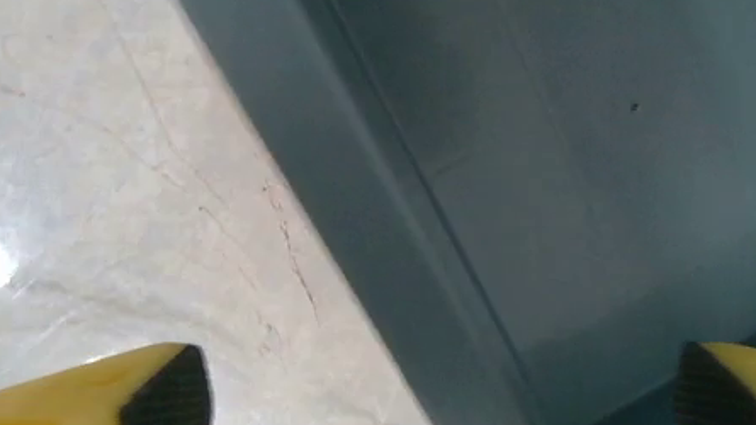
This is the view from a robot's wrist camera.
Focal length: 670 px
[INFO] hand lateral shift for the grey bin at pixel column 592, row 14: 4.3 centimeters right
[INFO] jaw tips to the grey bin forward along the gripper's pointing direction: 11.6 centimeters
[INFO] Image vertical correction to aim the jaws at the grey bin: Up
